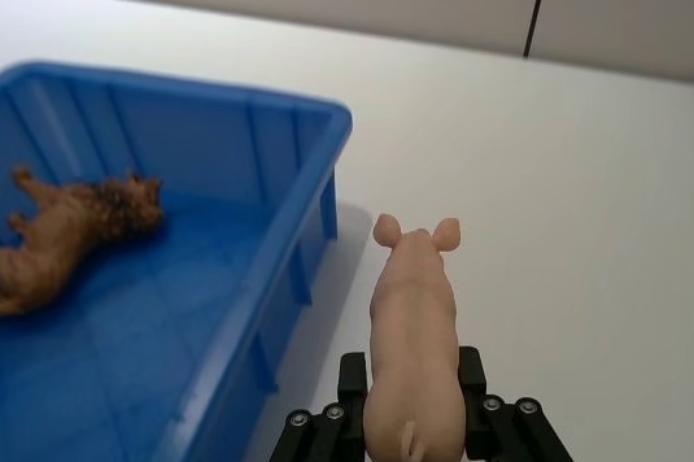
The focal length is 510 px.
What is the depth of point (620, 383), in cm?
22.6
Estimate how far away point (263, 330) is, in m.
0.189
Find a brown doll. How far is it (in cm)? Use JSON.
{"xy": [68, 232], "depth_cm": 23.7}
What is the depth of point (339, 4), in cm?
46.1
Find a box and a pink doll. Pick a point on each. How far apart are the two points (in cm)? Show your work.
Box: at (306, 205), depth ≈ 19.7 cm
Pink doll: at (413, 340), depth ≈ 15.0 cm
Difference across the image ≈ 5.8 cm
Depth difference = 19.7 - 15.0 = 4.7 cm
Straight-line distance = sqrt(difference across the image^2 + depth difference^2) = sqrt(5.8^2 + 4.7^2) = 7.5 cm
